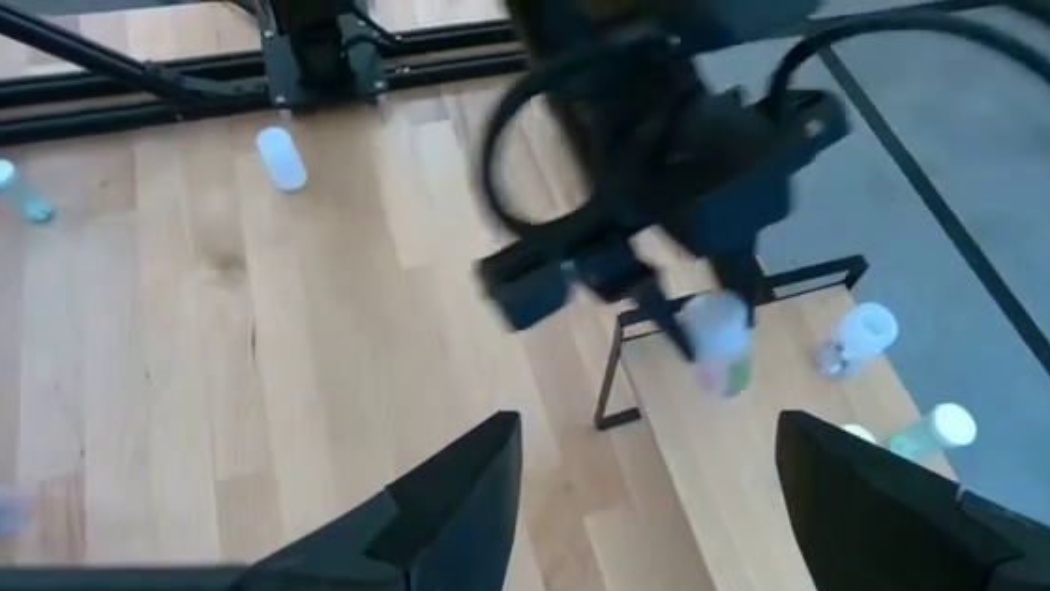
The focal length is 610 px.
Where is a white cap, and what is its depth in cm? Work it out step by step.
Position in the image: (951, 421)
Endpoints: (935, 409), (969, 443)
Apparent span = √((969 - 935)² + (443 - 409)²) = 48 px
Real span ≈ 2.8 cm
Distance from the camera = focal length × real span / apparent span = 610 × 2.8 / 48 = 35.6 cm
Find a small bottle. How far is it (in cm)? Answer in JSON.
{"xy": [38, 214], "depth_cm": 58.1}
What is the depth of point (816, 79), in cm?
209.7
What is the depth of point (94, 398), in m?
0.519
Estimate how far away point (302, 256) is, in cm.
60.5
